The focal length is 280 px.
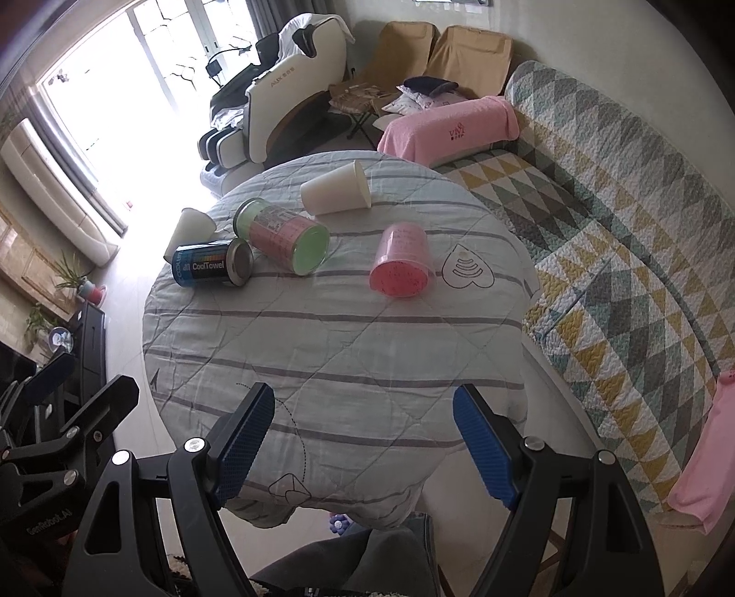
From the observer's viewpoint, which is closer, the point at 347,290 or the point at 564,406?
the point at 347,290

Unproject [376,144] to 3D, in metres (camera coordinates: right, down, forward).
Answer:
(0.096, -1.127, 1.643)

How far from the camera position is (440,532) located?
0.680 meters

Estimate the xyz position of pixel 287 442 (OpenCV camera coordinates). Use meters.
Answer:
(-0.077, 0.132, 0.263)

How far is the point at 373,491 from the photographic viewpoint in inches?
9.48

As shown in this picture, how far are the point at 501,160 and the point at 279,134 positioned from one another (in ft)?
4.413

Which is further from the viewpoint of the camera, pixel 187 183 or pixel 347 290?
pixel 187 183

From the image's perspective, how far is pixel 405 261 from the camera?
27.1 cm

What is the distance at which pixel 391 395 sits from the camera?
27.1cm

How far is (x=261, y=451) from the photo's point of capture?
0.260m

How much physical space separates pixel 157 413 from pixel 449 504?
52.19 inches

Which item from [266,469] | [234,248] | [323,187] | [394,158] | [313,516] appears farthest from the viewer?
[313,516]

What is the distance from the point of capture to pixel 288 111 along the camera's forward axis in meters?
1.411

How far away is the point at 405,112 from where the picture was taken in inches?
45.00

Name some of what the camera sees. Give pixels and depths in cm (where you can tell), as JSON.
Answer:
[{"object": "round table", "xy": [340, 349], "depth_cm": 30.3}, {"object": "white paper cup", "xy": [338, 188], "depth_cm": 35.6}, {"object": "pink-and-green canister", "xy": [283, 239], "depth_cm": 31.5}, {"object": "pink cup", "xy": [403, 267], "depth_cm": 27.7}, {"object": "quilted sofa", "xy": [620, 230]}]

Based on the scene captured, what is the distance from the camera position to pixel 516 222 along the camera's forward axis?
795 millimetres

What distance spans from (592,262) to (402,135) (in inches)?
29.53

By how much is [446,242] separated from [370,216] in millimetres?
116
